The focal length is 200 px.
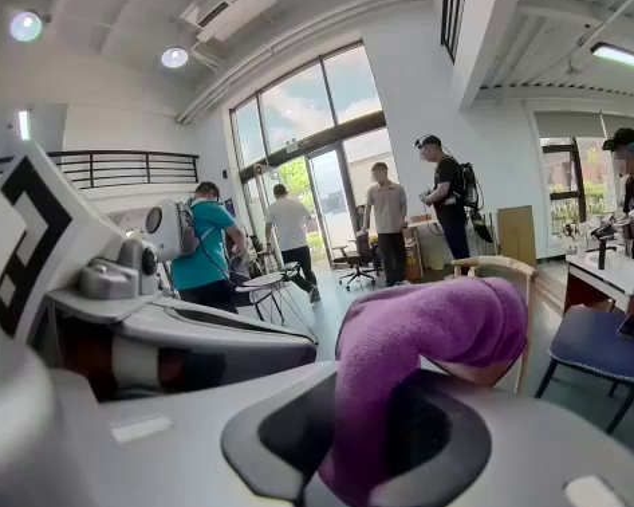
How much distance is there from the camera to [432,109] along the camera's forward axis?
243.9 centimetres

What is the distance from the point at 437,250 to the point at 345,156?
2324mm

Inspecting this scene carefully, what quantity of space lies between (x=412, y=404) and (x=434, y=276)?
2.74 m

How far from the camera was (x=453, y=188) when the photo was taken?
59.33 inches

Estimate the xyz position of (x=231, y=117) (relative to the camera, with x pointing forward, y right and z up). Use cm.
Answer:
(442.0, -216.3, 323.3)

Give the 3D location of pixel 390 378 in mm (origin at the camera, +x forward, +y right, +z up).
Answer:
(67, 27, -49)

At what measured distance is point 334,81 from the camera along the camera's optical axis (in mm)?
3253

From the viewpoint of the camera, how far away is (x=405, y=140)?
9.015 feet

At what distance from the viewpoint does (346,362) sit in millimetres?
79

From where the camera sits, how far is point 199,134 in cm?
469.0

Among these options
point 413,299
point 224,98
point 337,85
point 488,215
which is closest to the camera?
point 413,299

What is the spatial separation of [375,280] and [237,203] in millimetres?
3502

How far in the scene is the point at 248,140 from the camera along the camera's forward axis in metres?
4.44

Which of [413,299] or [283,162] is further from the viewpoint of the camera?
[283,162]

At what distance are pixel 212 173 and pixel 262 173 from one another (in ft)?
5.48

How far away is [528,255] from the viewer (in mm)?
2040

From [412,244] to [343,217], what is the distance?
1.65 m

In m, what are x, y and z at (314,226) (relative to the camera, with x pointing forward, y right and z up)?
(4.159, -0.061, 0.559)

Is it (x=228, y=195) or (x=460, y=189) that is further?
(x=228, y=195)

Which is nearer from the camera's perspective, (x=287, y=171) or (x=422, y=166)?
(x=422, y=166)

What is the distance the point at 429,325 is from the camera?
6.8cm

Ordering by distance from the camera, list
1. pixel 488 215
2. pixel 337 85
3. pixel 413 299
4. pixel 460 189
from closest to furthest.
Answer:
pixel 413 299 → pixel 460 189 → pixel 488 215 → pixel 337 85

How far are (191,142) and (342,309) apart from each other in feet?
18.33
